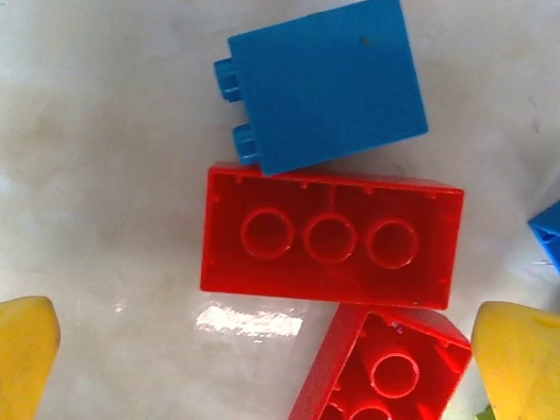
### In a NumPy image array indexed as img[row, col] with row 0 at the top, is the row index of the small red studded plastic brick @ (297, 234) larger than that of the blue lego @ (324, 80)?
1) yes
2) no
1)

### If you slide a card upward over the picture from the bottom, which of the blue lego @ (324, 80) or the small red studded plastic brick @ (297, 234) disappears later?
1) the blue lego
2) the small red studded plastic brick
1)

